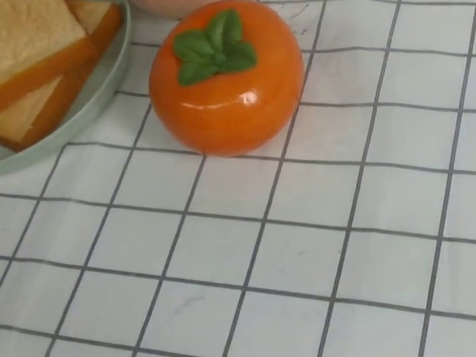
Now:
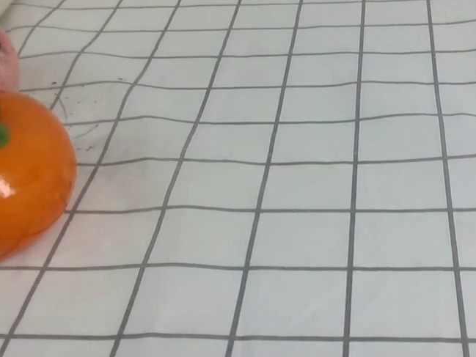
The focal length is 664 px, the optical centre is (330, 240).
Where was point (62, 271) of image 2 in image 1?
[297, 163]
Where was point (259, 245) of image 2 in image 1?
[462, 148]
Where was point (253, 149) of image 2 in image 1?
[455, 38]
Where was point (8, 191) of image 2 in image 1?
[259, 107]
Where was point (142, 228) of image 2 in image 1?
[358, 125]
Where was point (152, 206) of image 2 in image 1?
[365, 101]
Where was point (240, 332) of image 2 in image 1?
[446, 233]
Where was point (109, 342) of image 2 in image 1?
[342, 233]
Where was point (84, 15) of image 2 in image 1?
out of view
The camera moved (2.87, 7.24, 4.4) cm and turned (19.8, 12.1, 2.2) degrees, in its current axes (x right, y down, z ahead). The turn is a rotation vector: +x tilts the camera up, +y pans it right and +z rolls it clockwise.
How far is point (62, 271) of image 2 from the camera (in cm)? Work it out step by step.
Same point in image 1: (297, 163)
Lens distortion: small
Without the rotation = (297, 163) rotated by (-19.8, -12.1, -2.2) degrees = (151, 402)
Shift in y = 402 - 271 = 131 px
Pixels from centre = 402 - 240 = 162 px
Depth = (focal length * move down - pixels from centre * move ahead) / shift = (664 * 7.24 - 162 * 4.4) / 131 = (4807.36 - 712.8) / 131 = 4094.56 / 131 = 31.3 cm
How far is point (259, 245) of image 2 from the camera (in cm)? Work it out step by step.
Same point in image 1: (462, 148)
Lens distortion: small
Without the rotation = (462, 148) rotated by (-19.8, -12.1, -2.2) degrees = (320, 378)
Shift in y = 378 - 245 = 133 px
Pixels from centre = 378 - 240 = 138 px
Depth = (focal length * move down - pixels from centre * move ahead) / shift = (664 * 7.24 - 138 * 4.4) / 133 = (4807.36 - 607.2) / 133 = 4200.16 / 133 = 31.6 cm
